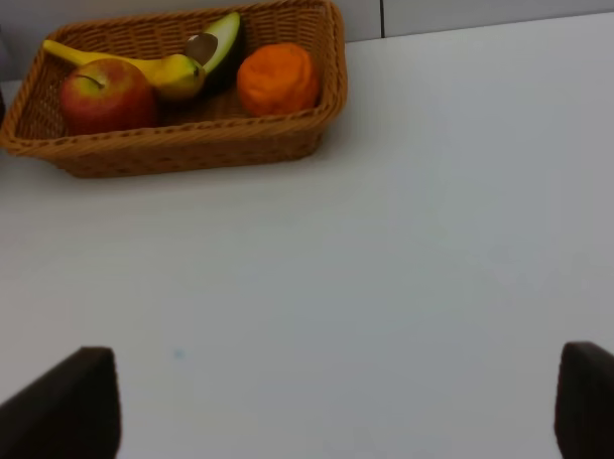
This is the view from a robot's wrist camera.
1. so is the tan basket at (182, 147) left of the tool tip or what
(yes/no)
yes
2. What advance is still needed to bring the fingertips level with the tan basket at (182, 147) in m?
0.391
